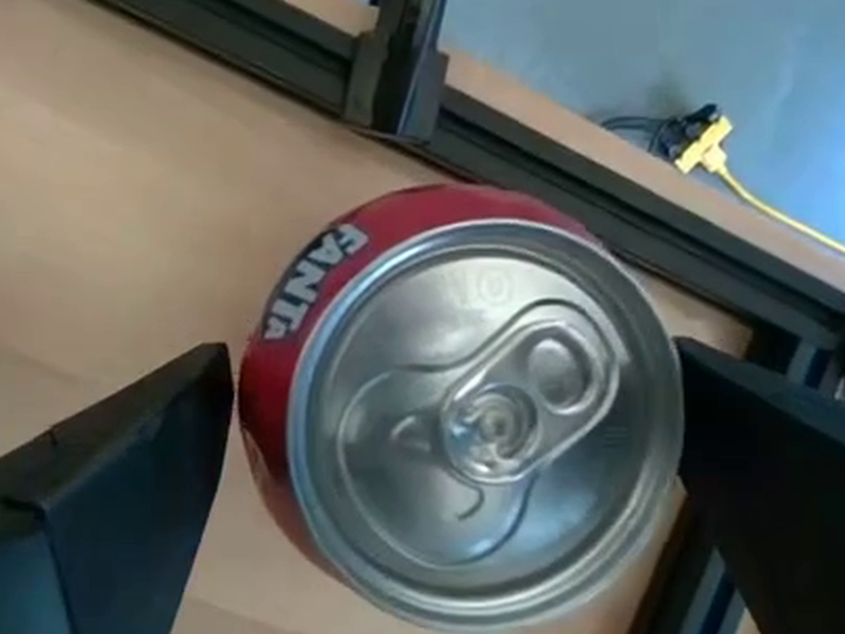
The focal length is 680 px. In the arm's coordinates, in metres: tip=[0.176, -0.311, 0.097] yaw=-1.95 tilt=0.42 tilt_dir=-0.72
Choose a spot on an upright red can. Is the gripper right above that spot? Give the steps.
Upright red can: pixel (448, 402)
Where the gripper would land: (447, 380)
Gap right in the picture ≈ -0.005 m
Gap up in the picture ≈ 0.000 m
Picture right, in the arm's axes = (cos(yaw), sin(yaw)) = (cos(-1.95), sin(-1.95)) = (-0.370, -0.929)
Picture up, in the arm's axes = (-sin(yaw), cos(yaw)) = (0.929, -0.370)
Move = gap right · picture right + gap up · picture up = -0.005 · (-0.370, -0.929) + 0.000 · (0.929, -0.370) = (0.002, 0.005) m
Target = tip + move = (0.176, -0.311) + (0.002, 0.005) = (0.178, -0.306) m
Length of the move = √(0.002² + 0.005²) = 0.005 m
Lined up (within 0.02 m)? 0.005 < 0.02, so yes
